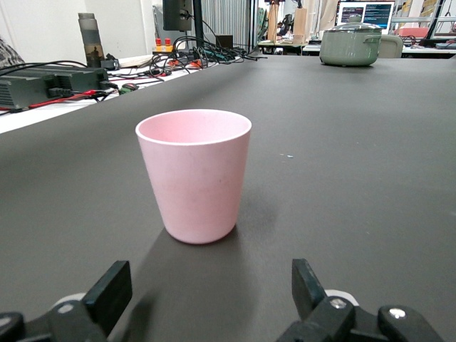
> Could you tell me the width of the cup at (x=194, y=149)? A rough figure will do. Don't use digits.
sixty-two millimetres
> How long is the cup at (x=194, y=149) at its longest point? A rough figure will do. Don't use digits.
one hundred one millimetres
> Depth comparison between the pot and the cup at (x=194, y=149): which is farther?
the pot
